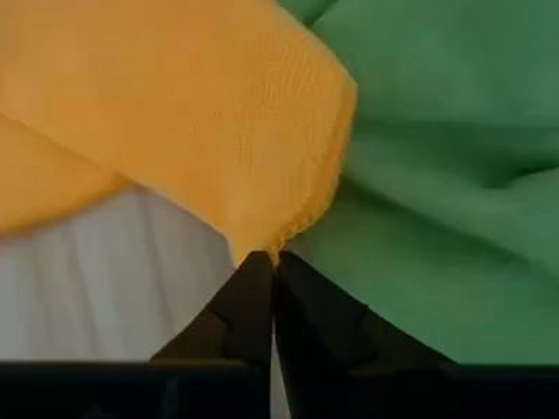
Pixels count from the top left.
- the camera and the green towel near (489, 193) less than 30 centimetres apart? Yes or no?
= yes
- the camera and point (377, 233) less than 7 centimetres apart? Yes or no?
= no
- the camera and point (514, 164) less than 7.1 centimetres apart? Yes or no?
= no
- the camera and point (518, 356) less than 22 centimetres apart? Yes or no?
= yes
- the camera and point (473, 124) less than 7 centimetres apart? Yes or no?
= no
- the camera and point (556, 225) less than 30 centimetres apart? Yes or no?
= yes
